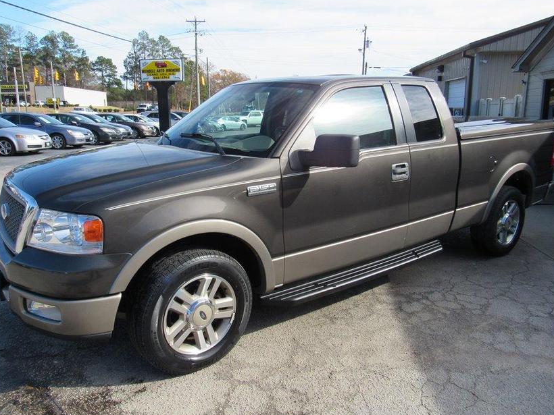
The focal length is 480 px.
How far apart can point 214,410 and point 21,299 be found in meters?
1.26

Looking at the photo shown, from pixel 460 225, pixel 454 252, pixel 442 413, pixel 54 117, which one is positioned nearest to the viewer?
pixel 442 413

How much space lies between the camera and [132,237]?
262 centimetres

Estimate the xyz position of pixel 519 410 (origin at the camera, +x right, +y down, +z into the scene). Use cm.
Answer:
(136, 114, 268)

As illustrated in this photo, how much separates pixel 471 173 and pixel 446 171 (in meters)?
0.43

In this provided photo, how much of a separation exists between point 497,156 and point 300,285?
2685 mm

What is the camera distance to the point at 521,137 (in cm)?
506

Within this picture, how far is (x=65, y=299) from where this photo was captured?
2.55 metres

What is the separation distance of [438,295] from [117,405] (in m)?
2.86

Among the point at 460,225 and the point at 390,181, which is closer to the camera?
the point at 390,181

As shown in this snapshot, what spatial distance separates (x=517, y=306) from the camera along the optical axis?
408 centimetres

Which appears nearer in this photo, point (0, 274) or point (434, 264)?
point (0, 274)

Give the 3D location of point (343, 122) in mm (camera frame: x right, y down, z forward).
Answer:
(502, -643, 3614)

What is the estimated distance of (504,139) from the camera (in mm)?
4856

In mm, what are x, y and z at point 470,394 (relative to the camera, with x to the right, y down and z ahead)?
(1150, 1113, 2836)

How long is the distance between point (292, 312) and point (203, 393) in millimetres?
1274

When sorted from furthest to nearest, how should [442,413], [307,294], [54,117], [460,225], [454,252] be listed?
[54,117], [454,252], [460,225], [307,294], [442,413]

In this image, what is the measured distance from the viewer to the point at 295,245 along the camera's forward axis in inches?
130

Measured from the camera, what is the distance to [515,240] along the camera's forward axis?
537 cm

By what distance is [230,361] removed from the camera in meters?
3.20

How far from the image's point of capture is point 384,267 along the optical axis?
12.7 feet

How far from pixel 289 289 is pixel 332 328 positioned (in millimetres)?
561
